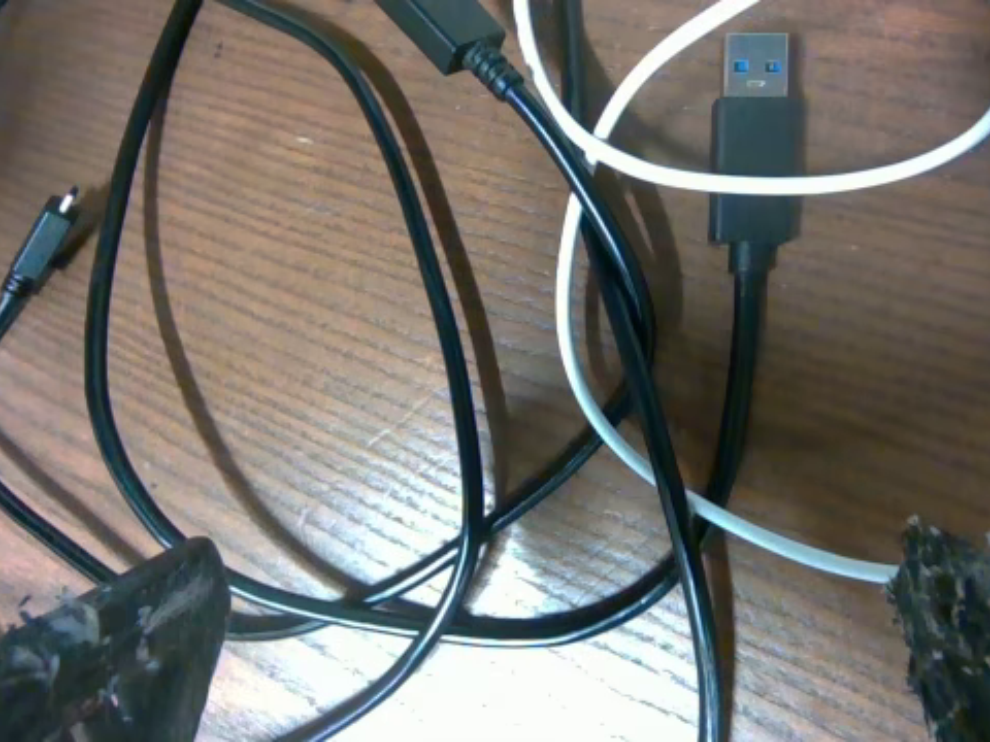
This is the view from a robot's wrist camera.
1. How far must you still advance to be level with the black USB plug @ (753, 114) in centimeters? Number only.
6.4
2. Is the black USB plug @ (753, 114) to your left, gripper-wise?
no
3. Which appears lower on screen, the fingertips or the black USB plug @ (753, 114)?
the fingertips
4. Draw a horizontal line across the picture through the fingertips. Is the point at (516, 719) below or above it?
below
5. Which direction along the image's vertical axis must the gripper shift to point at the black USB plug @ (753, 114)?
up
